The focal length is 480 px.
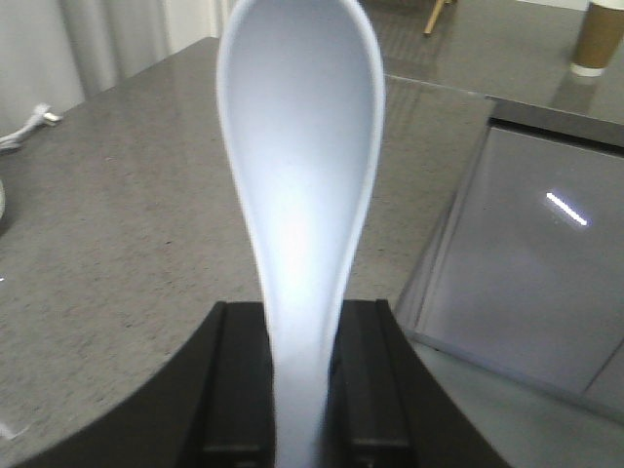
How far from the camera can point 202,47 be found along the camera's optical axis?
1028 millimetres

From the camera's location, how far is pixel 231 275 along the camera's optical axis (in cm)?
53.5

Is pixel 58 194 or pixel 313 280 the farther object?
pixel 58 194

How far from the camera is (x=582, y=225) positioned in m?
0.932

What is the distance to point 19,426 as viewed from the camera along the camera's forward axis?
15.87 inches

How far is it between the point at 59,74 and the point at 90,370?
0.545 meters

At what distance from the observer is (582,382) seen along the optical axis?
45.98 inches

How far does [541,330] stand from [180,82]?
95.5 centimetres

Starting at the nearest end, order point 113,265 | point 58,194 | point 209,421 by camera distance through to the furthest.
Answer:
point 209,421 < point 113,265 < point 58,194

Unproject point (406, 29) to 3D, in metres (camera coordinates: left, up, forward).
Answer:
(-0.233, 0.423, 1.104)

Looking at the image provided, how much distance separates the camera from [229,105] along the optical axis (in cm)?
10.8

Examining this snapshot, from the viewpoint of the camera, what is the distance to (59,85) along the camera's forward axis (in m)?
0.797

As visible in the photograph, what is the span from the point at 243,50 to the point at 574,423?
1470mm

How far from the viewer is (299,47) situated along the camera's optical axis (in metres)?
0.103

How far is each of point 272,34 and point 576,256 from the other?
1.039 meters

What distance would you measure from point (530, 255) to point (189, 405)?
107.2 cm

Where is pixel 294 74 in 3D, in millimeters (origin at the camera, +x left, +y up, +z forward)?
(2, 31, 105)

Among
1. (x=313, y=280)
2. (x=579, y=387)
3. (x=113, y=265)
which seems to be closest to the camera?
(x=313, y=280)

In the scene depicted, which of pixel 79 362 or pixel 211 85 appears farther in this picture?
pixel 211 85

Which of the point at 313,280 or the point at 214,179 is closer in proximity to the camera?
the point at 313,280

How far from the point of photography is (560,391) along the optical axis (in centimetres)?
122.4

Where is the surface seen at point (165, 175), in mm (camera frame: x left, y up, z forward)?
(192, 58, 677)

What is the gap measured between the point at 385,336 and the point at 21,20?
0.798 metres
